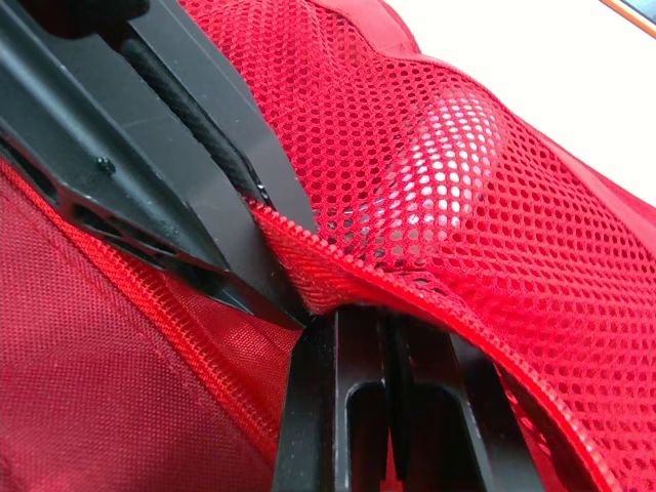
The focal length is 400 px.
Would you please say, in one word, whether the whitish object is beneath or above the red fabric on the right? Beneath
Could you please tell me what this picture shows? Black gripper jaws are holding the zippered edge of a mesh pocket on a red fabric bag, with a whitish object visible behind the mesh.
is the spot at (48,258) further away than 20 centimetres from cam No.
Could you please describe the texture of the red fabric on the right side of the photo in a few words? Mesh with many small holes
Is the spot at (383,234) more in the foreground than the spot at (445,83)? Yes.
